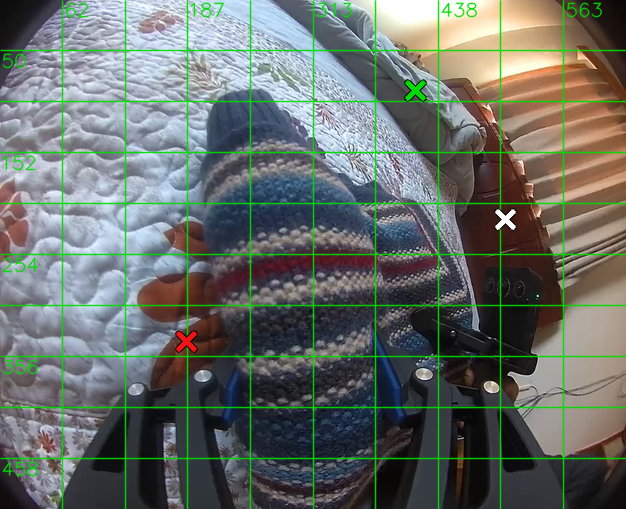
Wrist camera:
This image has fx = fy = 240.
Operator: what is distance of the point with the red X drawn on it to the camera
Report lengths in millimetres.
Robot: 117
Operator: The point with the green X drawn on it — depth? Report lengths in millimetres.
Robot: 678
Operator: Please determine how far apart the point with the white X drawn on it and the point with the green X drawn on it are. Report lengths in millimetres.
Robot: 875
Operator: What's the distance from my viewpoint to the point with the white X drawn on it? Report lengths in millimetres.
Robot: 1016
